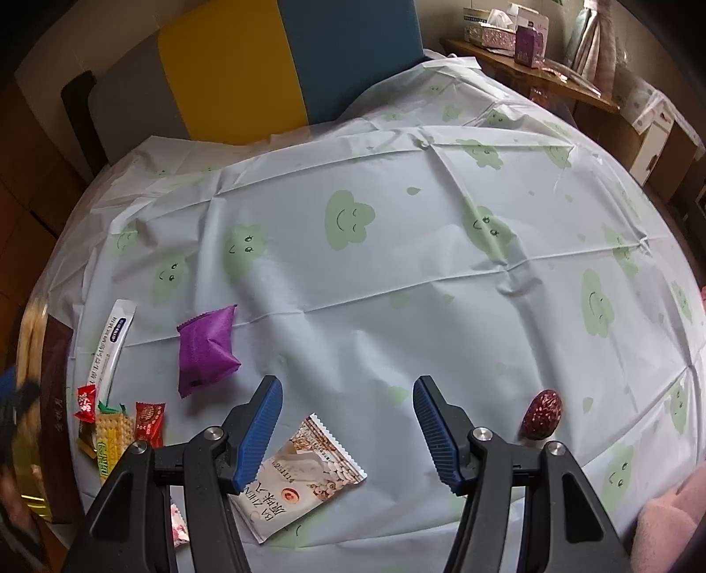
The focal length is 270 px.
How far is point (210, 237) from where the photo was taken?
0.797 ft

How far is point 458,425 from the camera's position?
7.9 cm

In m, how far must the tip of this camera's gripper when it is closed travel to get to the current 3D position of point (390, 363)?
0.049

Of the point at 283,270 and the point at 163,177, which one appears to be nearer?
the point at 283,270

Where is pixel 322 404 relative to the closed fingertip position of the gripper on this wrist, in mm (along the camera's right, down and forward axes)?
(-17, 25, 35)

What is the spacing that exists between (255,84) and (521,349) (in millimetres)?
851

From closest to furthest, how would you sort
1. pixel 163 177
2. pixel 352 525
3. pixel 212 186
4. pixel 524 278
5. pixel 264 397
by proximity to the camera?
pixel 264 397
pixel 352 525
pixel 524 278
pixel 212 186
pixel 163 177

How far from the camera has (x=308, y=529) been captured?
4.97 inches

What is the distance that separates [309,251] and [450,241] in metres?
0.116

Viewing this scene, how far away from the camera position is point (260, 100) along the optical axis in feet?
1.916

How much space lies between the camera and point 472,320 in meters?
0.174

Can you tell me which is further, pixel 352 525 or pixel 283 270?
pixel 283 270

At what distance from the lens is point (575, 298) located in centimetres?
16.5

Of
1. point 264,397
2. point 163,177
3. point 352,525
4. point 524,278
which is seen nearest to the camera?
point 264,397

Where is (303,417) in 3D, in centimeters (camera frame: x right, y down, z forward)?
(-2.7, 7.0, 16.3)

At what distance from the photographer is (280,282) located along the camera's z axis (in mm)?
210

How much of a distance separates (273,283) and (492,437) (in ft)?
0.608

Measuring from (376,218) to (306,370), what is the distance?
13.9 cm

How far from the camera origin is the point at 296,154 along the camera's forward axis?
0.935 ft

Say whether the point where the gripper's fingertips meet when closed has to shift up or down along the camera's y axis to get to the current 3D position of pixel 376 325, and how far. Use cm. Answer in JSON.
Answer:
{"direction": "up", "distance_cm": 2.4}

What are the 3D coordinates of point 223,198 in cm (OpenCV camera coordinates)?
(-13.9, -12.4, 26.7)

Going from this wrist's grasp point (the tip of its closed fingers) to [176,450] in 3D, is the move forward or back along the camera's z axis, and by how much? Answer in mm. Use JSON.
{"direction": "back", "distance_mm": 64}

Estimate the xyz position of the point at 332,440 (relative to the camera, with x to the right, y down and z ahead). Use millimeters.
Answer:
(-8, 81, 152)

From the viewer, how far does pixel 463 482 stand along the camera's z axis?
0.195ft

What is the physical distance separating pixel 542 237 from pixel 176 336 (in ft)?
1.103

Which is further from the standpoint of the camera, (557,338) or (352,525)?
(557,338)

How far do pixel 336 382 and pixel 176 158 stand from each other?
753 millimetres
